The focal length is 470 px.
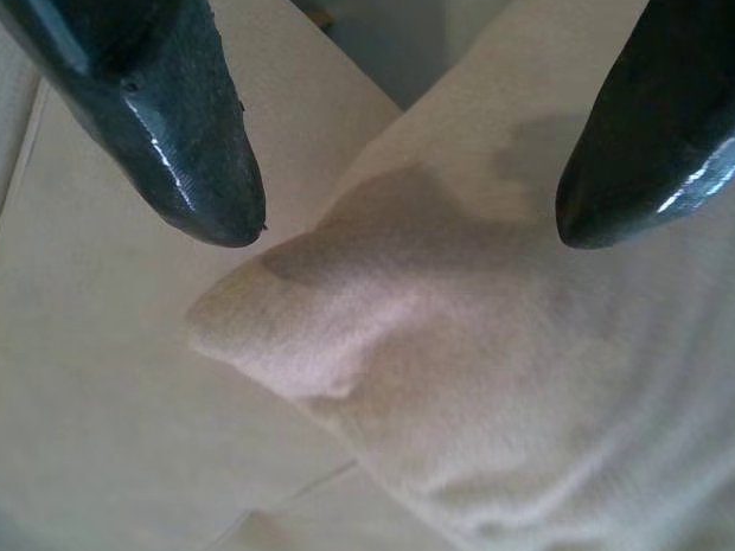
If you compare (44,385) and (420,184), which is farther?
(44,385)

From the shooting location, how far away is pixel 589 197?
92 millimetres

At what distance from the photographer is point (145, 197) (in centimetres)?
7.4

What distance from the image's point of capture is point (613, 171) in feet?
0.273

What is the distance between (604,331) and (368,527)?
0.318 metres

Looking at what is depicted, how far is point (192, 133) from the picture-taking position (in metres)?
0.067

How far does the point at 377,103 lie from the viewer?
180mm

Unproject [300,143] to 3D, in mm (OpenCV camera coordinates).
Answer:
(-29, -58, 209)

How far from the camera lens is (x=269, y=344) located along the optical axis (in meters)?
0.101

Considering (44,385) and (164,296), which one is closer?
(164,296)

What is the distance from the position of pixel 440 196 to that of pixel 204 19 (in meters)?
0.068

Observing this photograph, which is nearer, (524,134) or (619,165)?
(619,165)

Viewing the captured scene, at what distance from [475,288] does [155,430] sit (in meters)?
0.357

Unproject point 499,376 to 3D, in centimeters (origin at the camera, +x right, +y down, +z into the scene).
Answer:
(3.2, 2.4, 11.4)

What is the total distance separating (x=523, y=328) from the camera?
4.39 inches

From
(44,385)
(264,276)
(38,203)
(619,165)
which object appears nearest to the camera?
(619,165)

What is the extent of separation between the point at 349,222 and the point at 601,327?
2.59 inches

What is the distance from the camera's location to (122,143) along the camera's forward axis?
6.3 cm

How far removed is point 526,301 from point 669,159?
46mm

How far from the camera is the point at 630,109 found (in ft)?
0.248

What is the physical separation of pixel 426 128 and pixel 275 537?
1.332 feet

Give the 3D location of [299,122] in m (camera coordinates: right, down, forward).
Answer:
(-0.030, -0.066, 0.206)

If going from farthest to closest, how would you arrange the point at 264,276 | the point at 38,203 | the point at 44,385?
the point at 44,385 → the point at 38,203 → the point at 264,276
